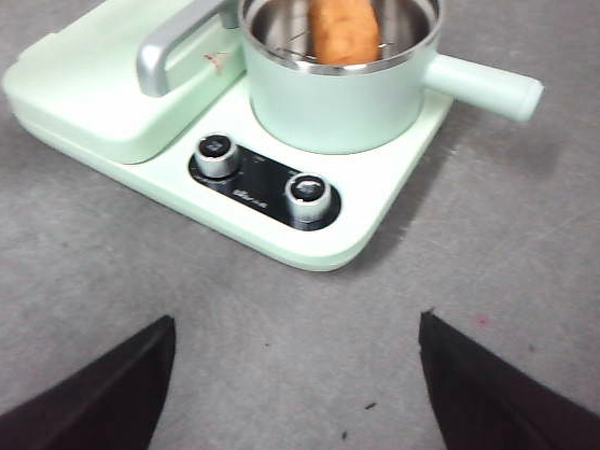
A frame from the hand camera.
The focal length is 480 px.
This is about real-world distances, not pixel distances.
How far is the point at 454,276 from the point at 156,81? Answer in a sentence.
I'd say 28.4 cm.

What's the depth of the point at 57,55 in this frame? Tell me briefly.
Around 43.4 cm.

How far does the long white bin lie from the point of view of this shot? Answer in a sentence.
I can't answer that: there isn't a long white bin in the photo.

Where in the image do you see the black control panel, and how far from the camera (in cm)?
262,181, 38.1 cm

